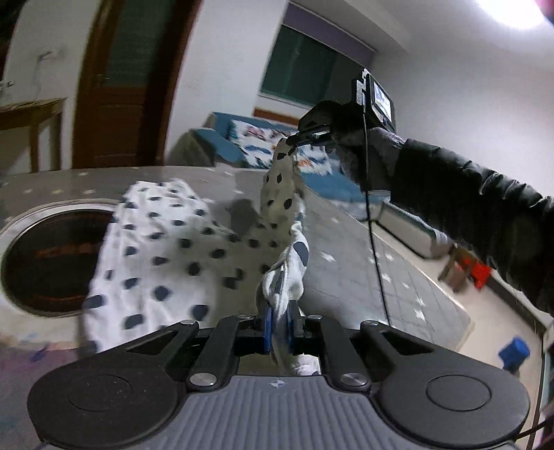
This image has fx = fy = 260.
Q1. How far back from the lens is the spot at pixel [76, 168]?
[A] 2.69 m [B] 4.41 m [C] 1.64 m [D] 1.00 m
A1. C

Q2. camera to the spot at pixel [358, 38] distance pls
[A] 0.61 m [B] 2.81 m [C] 1.31 m
A2. B

Q3. what depth is the spot at pixel [270, 149] at
[A] 2.19 m [B] 1.03 m
A3. A

Q4. For this photo, is the spot at pixel [306, 280] or the spot at pixel [407, 74] closer to the camera?
[A] the spot at pixel [306, 280] [B] the spot at pixel [407, 74]
A4. A

Q5. Depth estimate for the spot at pixel [252, 115], please.
[A] 1.24 m [B] 2.34 m [C] 0.35 m [D] 0.66 m
A5. B

Q6. What's the distance from my viewpoint to the spot at pixel [179, 130]?
[A] 0.82 m [B] 1.99 m [C] 1.28 m
A6. B

